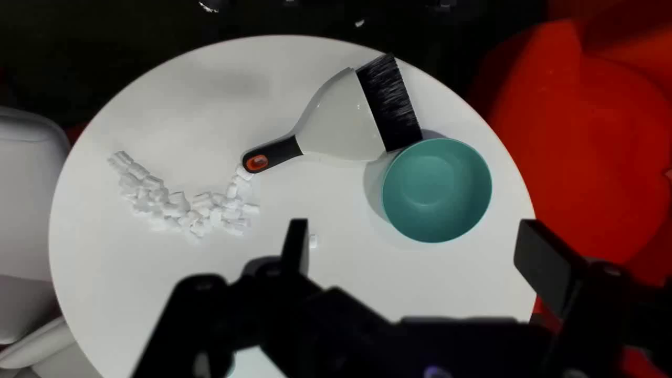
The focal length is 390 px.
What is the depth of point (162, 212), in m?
0.671
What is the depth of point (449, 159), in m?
0.683
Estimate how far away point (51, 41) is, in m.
1.282
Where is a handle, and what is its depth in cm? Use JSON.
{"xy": [271, 154], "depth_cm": 62.1}
